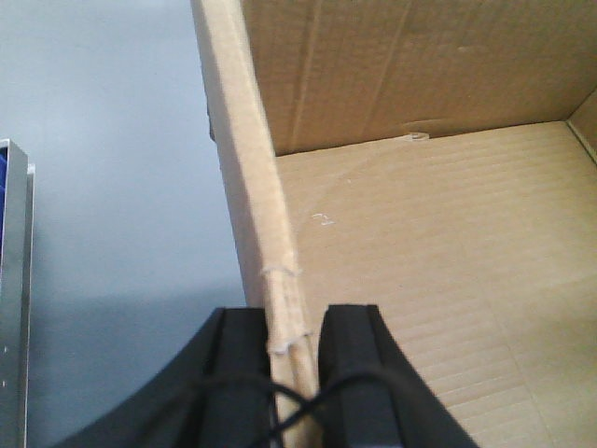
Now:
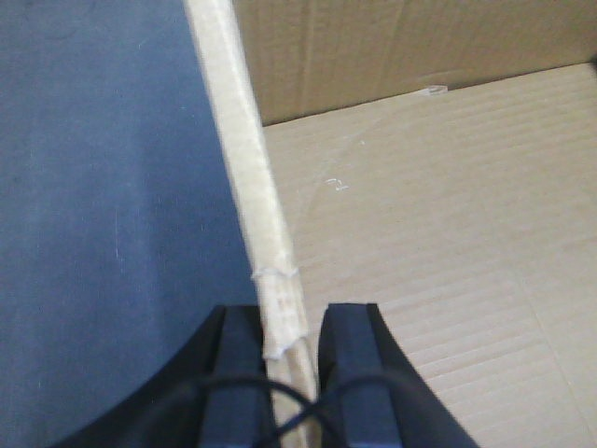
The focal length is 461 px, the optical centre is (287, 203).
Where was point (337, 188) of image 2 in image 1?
[322, 223]
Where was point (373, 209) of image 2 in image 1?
[357, 245]
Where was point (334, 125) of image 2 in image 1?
[321, 163]
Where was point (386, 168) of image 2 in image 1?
[371, 206]
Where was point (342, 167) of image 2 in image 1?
[328, 203]
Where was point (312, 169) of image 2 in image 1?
[299, 203]
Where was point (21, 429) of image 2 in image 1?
out of view
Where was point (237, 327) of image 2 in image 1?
on the gripper
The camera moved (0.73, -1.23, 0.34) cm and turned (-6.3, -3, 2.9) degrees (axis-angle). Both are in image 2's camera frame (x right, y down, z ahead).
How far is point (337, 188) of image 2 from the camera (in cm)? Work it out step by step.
Same point in image 1: (322, 223)
Lens distortion: small
Without the rotation = (322, 223) rotated by (6.3, 3, -2.9) degrees = (346, 170)
Disparity in y = 170 - 188 = -18 px
Pixels from centre = 170 - 203 = -33 px
Depth = (focal length * move down - pixels from centre * move ahead) / disparity = (461 * (-1.23) - (-33) * 0.34) / (-18) = (-567.03 - (-11.22)) / (-18) = -555.81 / (-18) = 30.9 cm
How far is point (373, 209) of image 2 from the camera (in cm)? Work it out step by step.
Same point in image 1: (357, 245)
Lens distortion: small
Without the rotation = (357, 245) rotated by (6.3, 3, -2.9) degrees = (382, 190)
Disparity in y = 190 - 209 = -19 px
Pixels from centre = 190 - 203 = -13 px
Depth = (focal length * move down - pixels from centre * move ahead) / disparity = (461 * (-1.23) - (-13) * 0.34) / (-19) = (-567.03 - (-4.42)) / (-19) = -562.61 / (-19) = 29.6 cm
